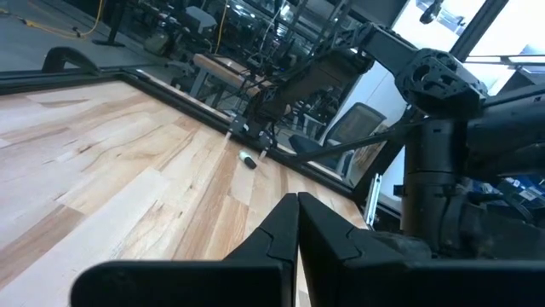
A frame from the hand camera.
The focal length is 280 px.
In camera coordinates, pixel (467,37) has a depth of 667 millimeters.
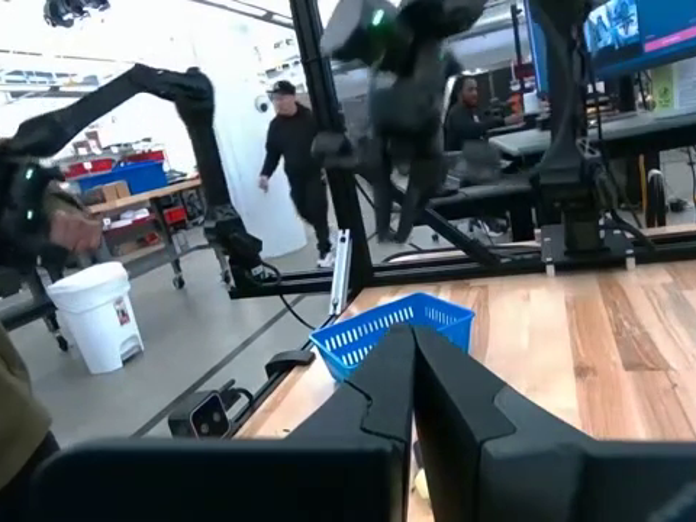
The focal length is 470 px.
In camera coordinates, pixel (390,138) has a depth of 440 millimeters.
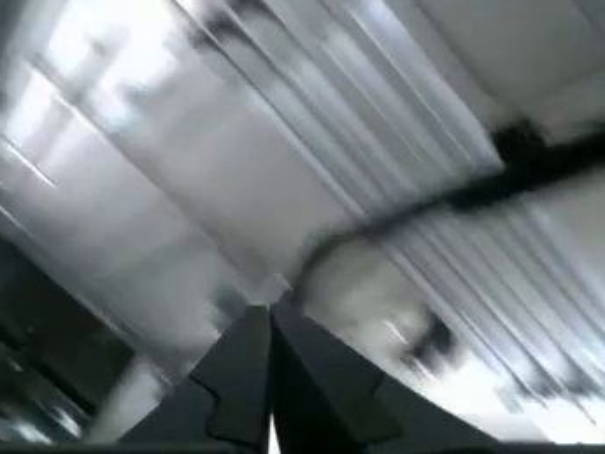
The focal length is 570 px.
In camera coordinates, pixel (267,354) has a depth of 82 millimeters.
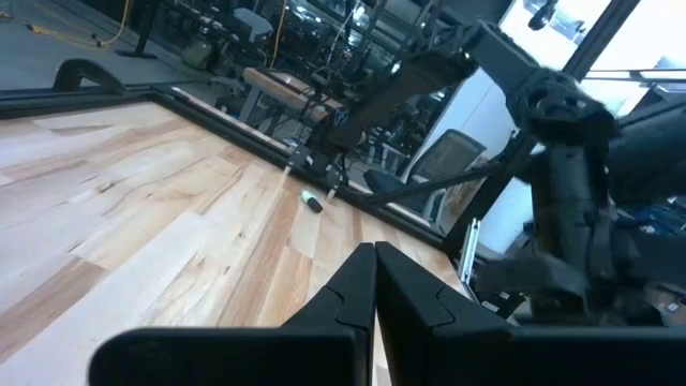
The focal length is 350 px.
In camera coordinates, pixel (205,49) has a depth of 4147 millimeters.
